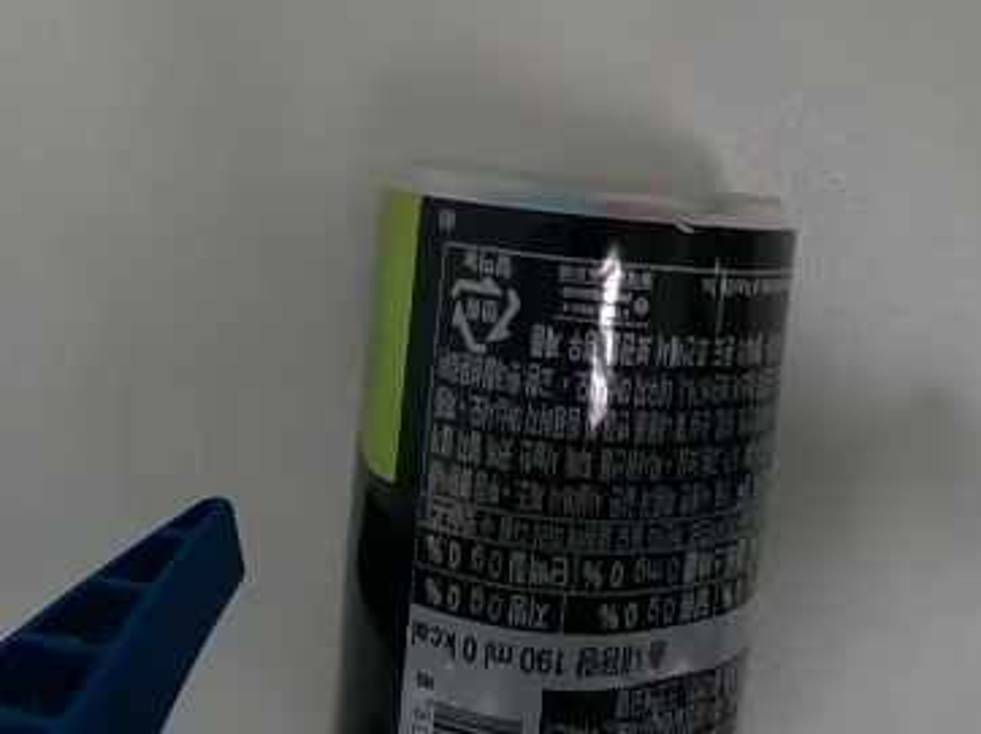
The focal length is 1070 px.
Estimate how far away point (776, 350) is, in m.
0.128
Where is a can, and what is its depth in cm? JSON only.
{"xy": [562, 459], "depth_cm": 11.3}
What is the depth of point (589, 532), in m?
0.113
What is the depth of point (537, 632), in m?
0.113
